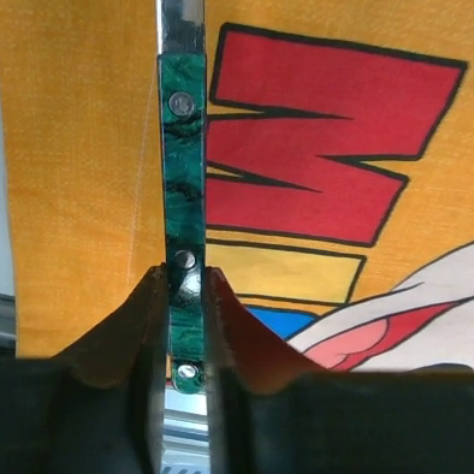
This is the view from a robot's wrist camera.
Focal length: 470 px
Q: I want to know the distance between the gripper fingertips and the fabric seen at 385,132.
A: 3.2 inches from the fingertips.
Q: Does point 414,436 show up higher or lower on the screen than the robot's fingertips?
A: In the image, point 414,436 appears lower than the robot's fingertips.
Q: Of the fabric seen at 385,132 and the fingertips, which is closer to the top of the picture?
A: The fabric seen at 385,132 is nearer the top of the picture than the fingertips.
